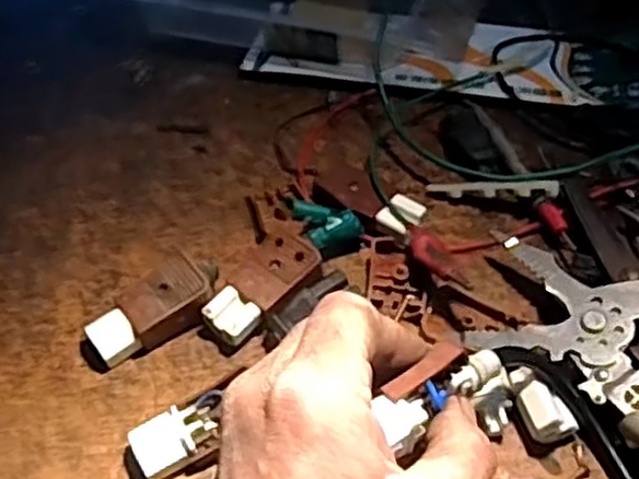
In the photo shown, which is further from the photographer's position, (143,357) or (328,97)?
(328,97)

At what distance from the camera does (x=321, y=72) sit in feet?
1.658

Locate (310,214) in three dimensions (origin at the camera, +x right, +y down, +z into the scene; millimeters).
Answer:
(-5, -12, 392)

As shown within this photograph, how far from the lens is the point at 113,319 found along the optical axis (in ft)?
1.203

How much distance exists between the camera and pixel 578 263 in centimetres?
39.2

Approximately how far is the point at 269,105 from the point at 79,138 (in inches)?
4.61

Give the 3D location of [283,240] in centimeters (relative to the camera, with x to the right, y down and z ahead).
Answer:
(-1.7, 0.0, 38.6)

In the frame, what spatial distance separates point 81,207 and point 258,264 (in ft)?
0.391

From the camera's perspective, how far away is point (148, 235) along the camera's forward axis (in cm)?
42.0

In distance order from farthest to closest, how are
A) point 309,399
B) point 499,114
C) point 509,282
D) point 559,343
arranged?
1. point 499,114
2. point 509,282
3. point 559,343
4. point 309,399

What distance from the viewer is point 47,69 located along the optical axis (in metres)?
0.517

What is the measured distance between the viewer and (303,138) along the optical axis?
467 millimetres

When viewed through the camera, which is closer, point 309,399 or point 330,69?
point 309,399

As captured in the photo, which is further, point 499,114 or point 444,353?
point 499,114

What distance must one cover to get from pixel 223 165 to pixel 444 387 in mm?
212

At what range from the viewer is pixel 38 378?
36.4 centimetres

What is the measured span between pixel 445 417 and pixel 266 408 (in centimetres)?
6.8

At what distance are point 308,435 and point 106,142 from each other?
284 mm

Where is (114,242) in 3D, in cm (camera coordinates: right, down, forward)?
(-10.9, 0.1, 41.7)

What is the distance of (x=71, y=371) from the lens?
0.366 m

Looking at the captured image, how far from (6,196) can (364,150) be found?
0.674 feet

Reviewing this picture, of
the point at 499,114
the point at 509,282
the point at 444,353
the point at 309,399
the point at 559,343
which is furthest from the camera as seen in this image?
the point at 499,114

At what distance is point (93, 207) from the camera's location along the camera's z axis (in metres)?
0.435
